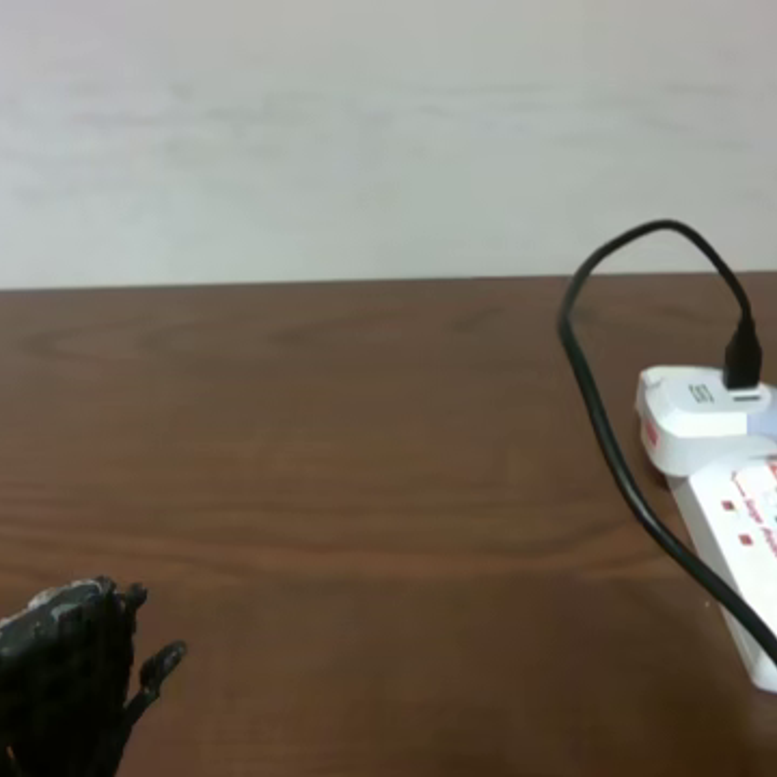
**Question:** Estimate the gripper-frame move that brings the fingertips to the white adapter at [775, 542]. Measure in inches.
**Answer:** Go 5.2 in to the right, 4.4 in down and 6.7 in forward.

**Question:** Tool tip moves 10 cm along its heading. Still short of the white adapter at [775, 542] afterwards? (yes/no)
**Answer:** yes

